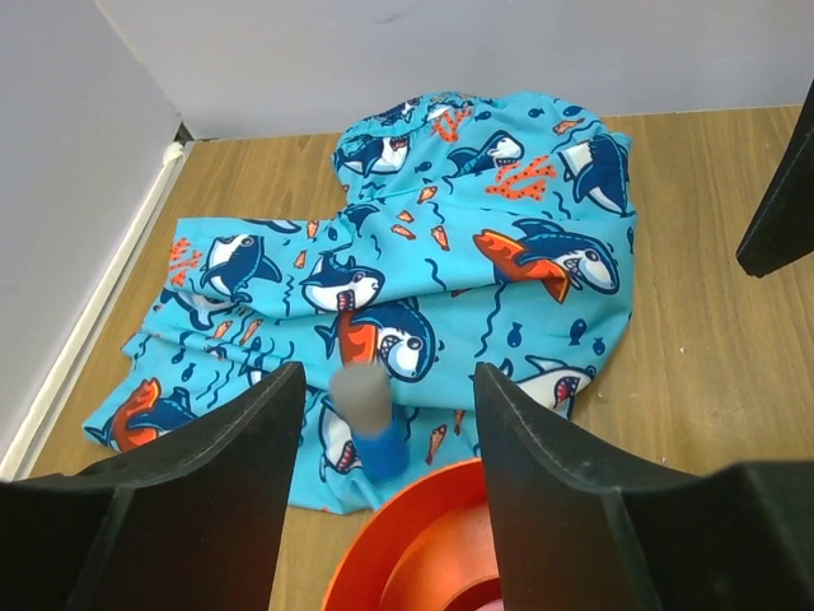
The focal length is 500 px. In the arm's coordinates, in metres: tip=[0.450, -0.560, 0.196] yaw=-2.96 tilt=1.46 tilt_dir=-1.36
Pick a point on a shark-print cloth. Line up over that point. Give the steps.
Shark-print cloth: at (478, 245)
Spot straight below the gripper: (466, 500)
Offset right in the picture ≈ 0.024 m
Offset up in the picture ≈ 0.137 m
Picture right, in the arm's axes = (cos(yaw), sin(yaw)) = (cos(-2.96), sin(-2.96)) = (-0.984, -0.181)
Picture up, in the arm's axes = (-sin(yaw), cos(yaw)) = (0.181, -0.984)
Move = offset right × picture right + offset up × picture up = 0.024 × (-0.984, -0.181) + 0.137 × (0.181, -0.984) = (0.001, -0.139) m
Target = tip + move = (0.450, -0.560) + (0.001, -0.139) = (0.451, -0.699) m
Distance to move = √(0.001² + (-0.139)²) = 0.139 m
Already lined up (within 0.02 m)? 0.139 ≥ 0.02, so no
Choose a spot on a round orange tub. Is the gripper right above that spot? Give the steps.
Round orange tub: at (422, 556)
Spot straight below the gripper: (466, 500)
Offset right in the picture ≈ -0.020 m
Offset up in the picture ≈ -0.032 m
Picture right, in the arm's axes = (cos(yaw), sin(yaw)) = (cos(-2.96), sin(-2.96)) = (-0.984, -0.181)
Picture up, in the arm's axes = (-sin(yaw), cos(yaw)) = (0.181, -0.984)
Move = offset right × picture right + offset up × picture up = -0.020 × (-0.984, -0.181) + (-0.032) × (0.181, -0.984) = (0.014, 0.035) m
Target = tip + move = (0.450, -0.560) + (0.014, 0.035) = (0.464, -0.525) m
Distance to move = √(0.014² + 0.035²) = 0.038 m
Lined up (within 0.02 m)? 0.038 ≥ 0.02, so no
